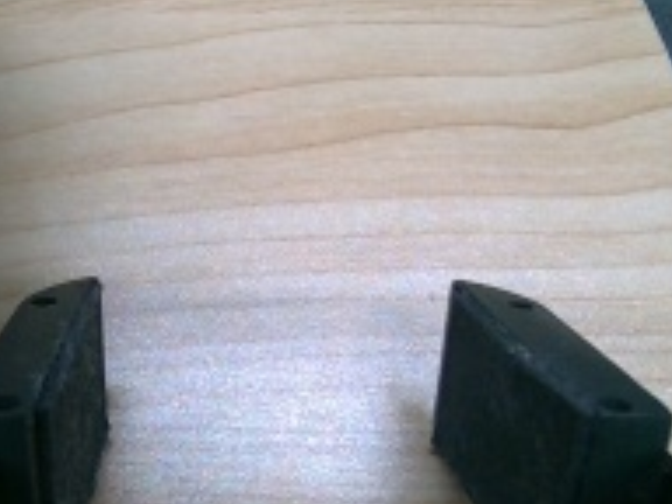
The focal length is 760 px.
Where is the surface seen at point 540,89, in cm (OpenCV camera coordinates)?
(4.0, -3.2, 16.6)

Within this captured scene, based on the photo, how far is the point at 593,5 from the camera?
18.2 centimetres

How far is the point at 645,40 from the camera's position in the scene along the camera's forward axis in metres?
0.178

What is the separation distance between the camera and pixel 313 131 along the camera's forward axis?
151 mm

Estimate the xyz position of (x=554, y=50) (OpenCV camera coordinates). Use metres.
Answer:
(0.045, -0.042, 0.173)

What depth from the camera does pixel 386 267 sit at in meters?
0.136

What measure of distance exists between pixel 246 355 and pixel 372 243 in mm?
32

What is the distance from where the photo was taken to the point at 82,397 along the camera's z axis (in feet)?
0.271

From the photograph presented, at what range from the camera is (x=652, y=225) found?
151 mm

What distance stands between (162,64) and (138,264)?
0.047 metres

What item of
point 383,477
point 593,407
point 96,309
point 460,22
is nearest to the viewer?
point 593,407

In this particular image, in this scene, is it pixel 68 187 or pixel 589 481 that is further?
pixel 68 187

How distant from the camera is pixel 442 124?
0.157 meters

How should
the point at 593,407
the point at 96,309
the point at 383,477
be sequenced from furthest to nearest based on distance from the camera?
the point at 383,477 > the point at 96,309 > the point at 593,407

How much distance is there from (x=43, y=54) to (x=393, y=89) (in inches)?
2.80

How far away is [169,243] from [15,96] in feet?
0.150

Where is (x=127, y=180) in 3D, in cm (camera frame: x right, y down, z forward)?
(-3.8, -1.3, 13.7)

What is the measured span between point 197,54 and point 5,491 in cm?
11.1

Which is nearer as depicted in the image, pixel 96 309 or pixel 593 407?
pixel 593 407

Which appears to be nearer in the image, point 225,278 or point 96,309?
point 96,309

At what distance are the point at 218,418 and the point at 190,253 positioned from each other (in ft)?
0.100

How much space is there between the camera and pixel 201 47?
0.158 meters

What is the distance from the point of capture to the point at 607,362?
3.21 inches
